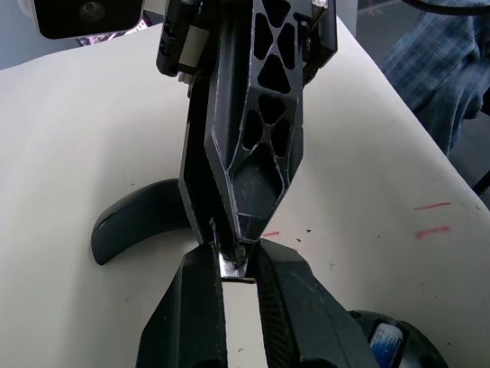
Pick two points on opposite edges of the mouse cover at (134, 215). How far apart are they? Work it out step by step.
Real size ≈ 3.4 cm
Endpoints: (126, 196), (144, 239)
Size in the image = √((144 − 126)² + (239 − 196)²) = 47 px
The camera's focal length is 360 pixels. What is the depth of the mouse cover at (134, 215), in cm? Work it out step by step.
Depth = focal length × real size / size in the image = 360 × 3.4 / 47 = 26.0 cm
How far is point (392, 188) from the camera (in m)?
0.254
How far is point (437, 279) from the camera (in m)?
0.204
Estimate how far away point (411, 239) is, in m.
0.225
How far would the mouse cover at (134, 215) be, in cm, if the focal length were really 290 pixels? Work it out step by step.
Depth = focal length × real size / size in the image = 290 × 3.4 / 47 = 21.0 cm
